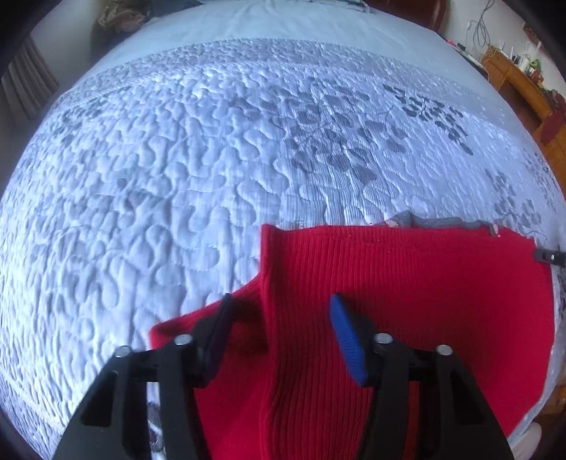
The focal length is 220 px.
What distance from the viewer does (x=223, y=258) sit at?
144 mm

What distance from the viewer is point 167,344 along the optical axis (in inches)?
2.65

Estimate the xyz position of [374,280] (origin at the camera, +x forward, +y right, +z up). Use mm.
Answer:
(123, 57, -24)

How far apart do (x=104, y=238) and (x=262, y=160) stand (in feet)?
0.502

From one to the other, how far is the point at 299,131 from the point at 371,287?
0.163m

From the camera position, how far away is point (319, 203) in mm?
165

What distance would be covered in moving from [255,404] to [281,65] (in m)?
0.391

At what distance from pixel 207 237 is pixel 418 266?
0.494 ft

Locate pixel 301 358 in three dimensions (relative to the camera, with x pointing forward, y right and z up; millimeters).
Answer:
(102, 10, -61)

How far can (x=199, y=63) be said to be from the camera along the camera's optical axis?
0.247 metres

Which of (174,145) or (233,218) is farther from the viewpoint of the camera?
(174,145)

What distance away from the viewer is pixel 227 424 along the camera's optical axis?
0.085 m

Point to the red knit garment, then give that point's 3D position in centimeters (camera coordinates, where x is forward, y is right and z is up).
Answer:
[406, 283], at (12.4, 8.1, -2.7)

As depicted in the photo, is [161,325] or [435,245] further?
[435,245]

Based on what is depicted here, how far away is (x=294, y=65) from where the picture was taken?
0.845 feet

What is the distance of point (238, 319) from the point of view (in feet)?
0.369

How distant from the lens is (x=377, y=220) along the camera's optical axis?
6.45 inches

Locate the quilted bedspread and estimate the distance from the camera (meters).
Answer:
(176, 176), 0.167 meters
